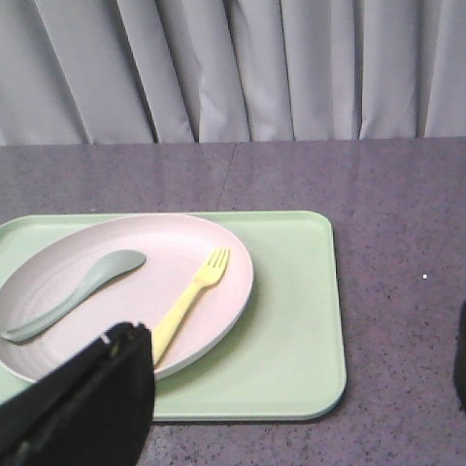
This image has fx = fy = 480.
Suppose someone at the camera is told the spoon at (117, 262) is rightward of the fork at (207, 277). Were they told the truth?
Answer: no
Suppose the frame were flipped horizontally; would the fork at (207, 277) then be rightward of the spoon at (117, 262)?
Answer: no
